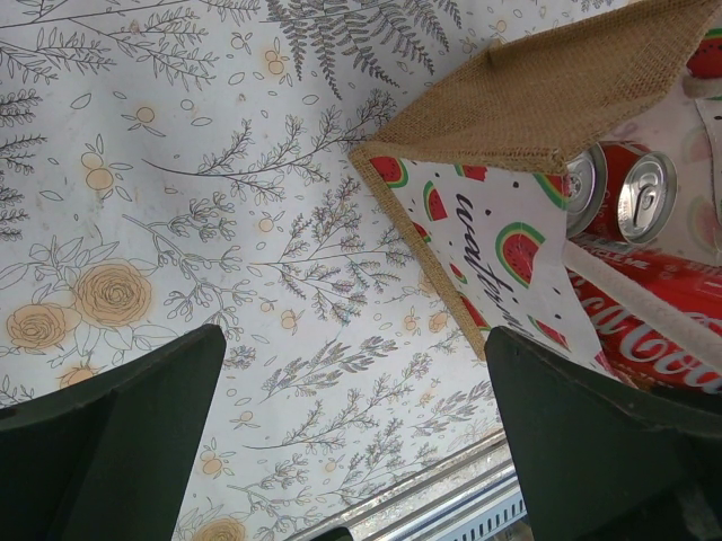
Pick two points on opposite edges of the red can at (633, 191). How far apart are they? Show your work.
Real span ≈ 5.6 cm
Edge pixels: (626, 241), (641, 144)
Span in the image = √((641 − 626)² + (241 − 144)²) = 98 px
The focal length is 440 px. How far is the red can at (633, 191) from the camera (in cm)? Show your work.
Depth = focal length × real span ÷ span in the image = 440 × 5.6 ÷ 98 = 25.1 cm
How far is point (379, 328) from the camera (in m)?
0.337
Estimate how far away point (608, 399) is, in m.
0.085
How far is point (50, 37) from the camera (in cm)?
20.9
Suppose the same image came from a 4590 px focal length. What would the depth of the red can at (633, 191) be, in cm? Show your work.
Depth = focal length × real span ÷ span in the image = 4590 × 5.6 ÷ 98 = 262.3 cm
